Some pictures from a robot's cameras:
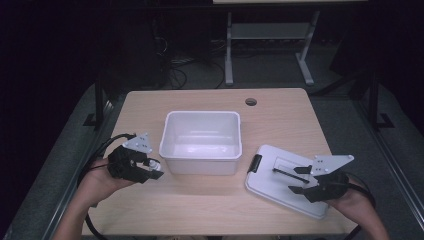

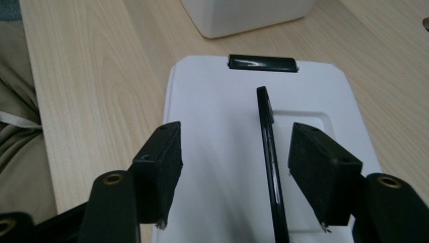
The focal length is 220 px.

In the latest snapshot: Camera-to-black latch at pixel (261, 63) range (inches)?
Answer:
Approximately 8.4 inches.
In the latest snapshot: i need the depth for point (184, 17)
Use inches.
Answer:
Approximately 10.9 inches.
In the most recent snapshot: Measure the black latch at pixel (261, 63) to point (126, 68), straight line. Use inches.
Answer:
Approximately 5.5 inches.
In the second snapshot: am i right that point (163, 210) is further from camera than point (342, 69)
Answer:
No.
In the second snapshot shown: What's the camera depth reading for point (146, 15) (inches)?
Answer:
Approximately 10.7 inches.
